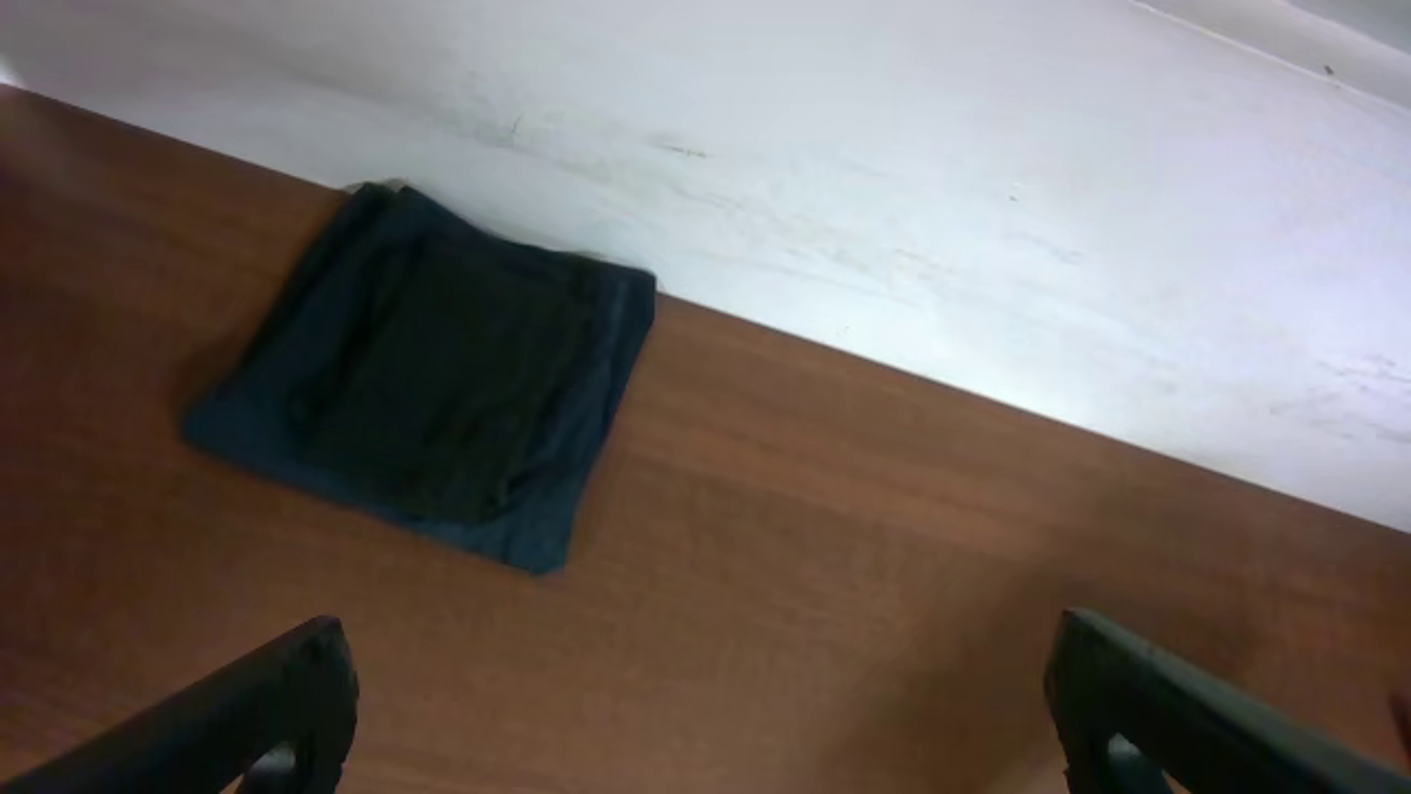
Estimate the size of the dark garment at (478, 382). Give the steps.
Actual size ≈ 25.3 cm
Edge pixels: (274, 308), (608, 430)
Size in pixels = sqrt((608 - 274)^2 + (430 - 308)^2) = 356 px
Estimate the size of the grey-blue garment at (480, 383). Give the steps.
Actual size ≈ 25.1 cm
Edge pixels: (275, 309), (606, 429)
Size in pixels = sqrt((606 - 275)^2 + (429 - 309)^2) = 352 px
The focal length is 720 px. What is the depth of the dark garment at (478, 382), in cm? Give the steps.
Depth = focal length * actual size / size in pixels = 720 * 25.3 / 356 = 51.2 cm
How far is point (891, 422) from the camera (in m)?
0.636
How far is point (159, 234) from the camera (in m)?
0.537
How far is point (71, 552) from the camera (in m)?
0.445
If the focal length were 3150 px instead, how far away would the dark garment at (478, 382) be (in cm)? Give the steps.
Depth = focal length * actual size / size in pixels = 3150 * 25.3 / 356 = 223.9 cm
